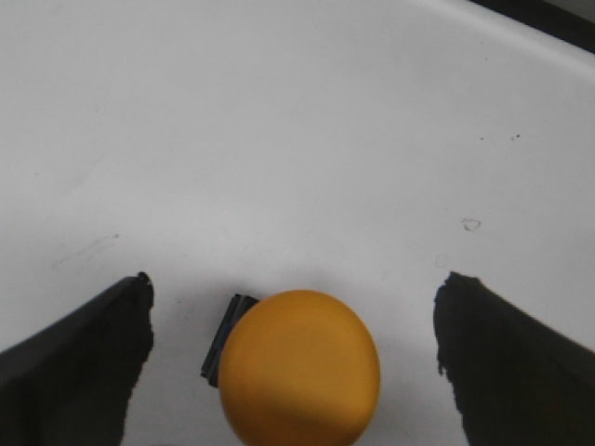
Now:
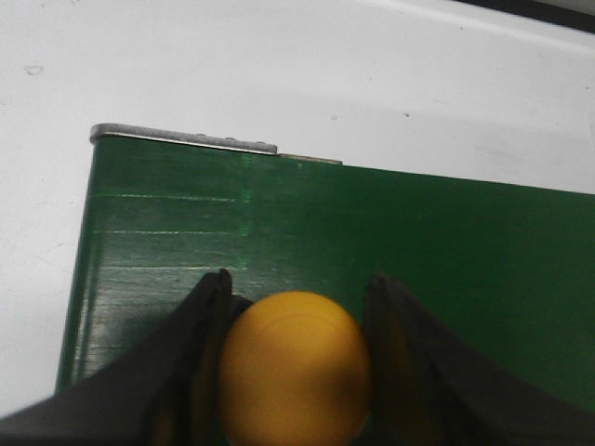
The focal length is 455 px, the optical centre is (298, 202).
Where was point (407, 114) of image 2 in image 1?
out of view
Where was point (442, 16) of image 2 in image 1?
out of view
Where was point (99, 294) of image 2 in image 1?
out of view
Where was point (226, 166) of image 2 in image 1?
out of view
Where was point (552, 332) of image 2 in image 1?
out of view
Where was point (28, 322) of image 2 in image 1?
out of view
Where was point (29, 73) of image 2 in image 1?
[466, 229]
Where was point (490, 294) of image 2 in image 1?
out of view
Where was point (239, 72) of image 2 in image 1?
out of view
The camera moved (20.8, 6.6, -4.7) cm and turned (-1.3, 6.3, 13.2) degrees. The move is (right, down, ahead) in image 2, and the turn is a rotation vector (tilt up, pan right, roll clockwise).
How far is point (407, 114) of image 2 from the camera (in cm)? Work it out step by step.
Match in image 1: out of view, so can't triangulate
Depth ≈ 32.4 cm
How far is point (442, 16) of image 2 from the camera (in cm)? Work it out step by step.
Match in image 1: out of view, so can't triangulate
Depth ≈ 35.7 cm
